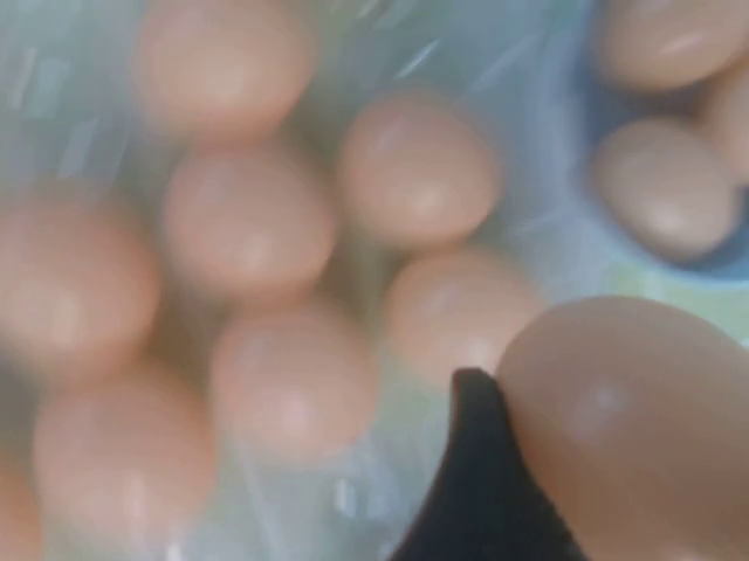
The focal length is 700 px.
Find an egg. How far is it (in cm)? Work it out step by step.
Location: (419, 172)
Opposite edges: (359, 116), (473, 230)
Apparent size = sqrt((473 - 359)^2 + (230 - 116)^2) = 161 px
Actual size: about 5.0 cm
Depth = focal length * actual size / apparent size = 700 * 5.0 / 161 = 21.7 cm
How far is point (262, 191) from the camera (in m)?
0.207
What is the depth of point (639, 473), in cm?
9.5
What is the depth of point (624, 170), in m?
0.222
